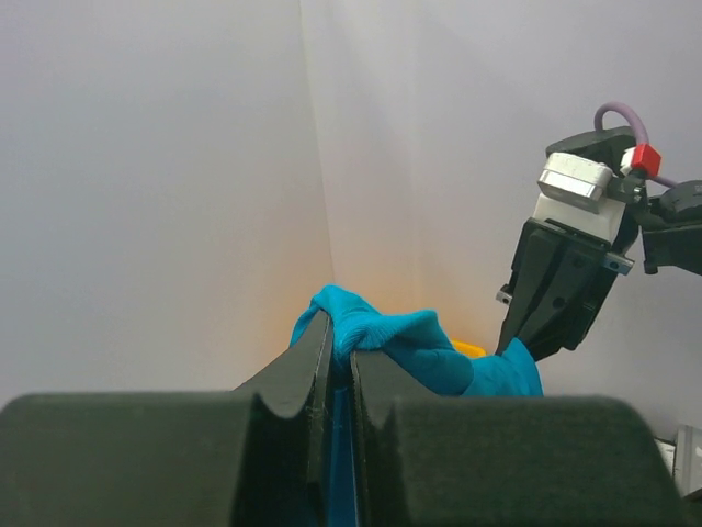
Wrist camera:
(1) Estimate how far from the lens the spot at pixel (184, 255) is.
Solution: 750 mm
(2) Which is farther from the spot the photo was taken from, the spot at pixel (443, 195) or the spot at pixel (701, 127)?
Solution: The spot at pixel (443, 195)
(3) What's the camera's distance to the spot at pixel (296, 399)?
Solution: 74 mm
